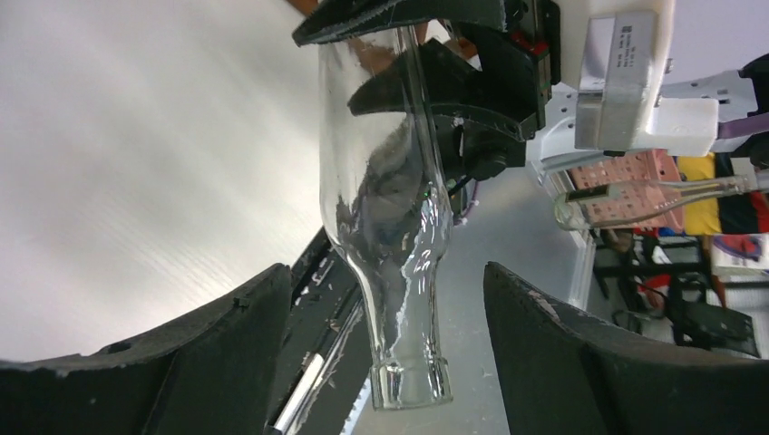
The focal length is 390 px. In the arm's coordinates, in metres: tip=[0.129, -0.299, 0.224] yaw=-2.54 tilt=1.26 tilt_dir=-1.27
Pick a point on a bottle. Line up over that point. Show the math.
Bottle: at (385, 208)
Spot straight below the gripper: (385, 267)
Offset right in the image ≈ 0.000 m
Offset up in the image ≈ 0.023 m
Image right, in the arm's axes = (cos(yaw), sin(yaw)) = (cos(-2.54), sin(-2.54)) = (-0.824, -0.566)
Image up, in the arm's axes = (-sin(yaw), cos(yaw)) = (0.566, -0.824)
Move = offset right × image right + offset up × image up = 0.000 × (-0.824, -0.566) + 0.023 × (0.566, -0.824) = (0.013, -0.019) m
Goal = tip + move = (0.129, -0.299) + (0.013, -0.019) = (0.142, -0.318) m
Length of the move = √(0.013² + (-0.019)²) = 0.023 m
Lined up to begin with (within 0.02 m)? 0.023 ≥ 0.02, so no
